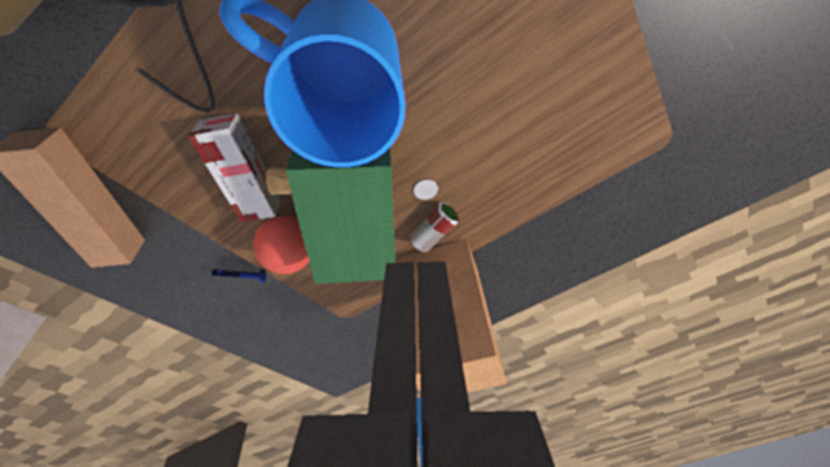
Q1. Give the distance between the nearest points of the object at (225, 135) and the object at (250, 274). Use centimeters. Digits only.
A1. 9.0

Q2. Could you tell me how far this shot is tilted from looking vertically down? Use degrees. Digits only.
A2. 43

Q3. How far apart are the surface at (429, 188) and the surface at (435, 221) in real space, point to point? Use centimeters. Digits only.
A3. 3.2

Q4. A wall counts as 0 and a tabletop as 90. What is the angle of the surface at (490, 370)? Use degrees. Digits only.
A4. 90

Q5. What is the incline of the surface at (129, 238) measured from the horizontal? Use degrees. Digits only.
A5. 90

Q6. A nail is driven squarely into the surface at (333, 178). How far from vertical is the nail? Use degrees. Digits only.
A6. 0

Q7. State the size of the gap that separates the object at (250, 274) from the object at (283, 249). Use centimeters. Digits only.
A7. 4.6

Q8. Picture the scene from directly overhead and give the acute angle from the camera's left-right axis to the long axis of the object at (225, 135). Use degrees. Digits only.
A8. 81

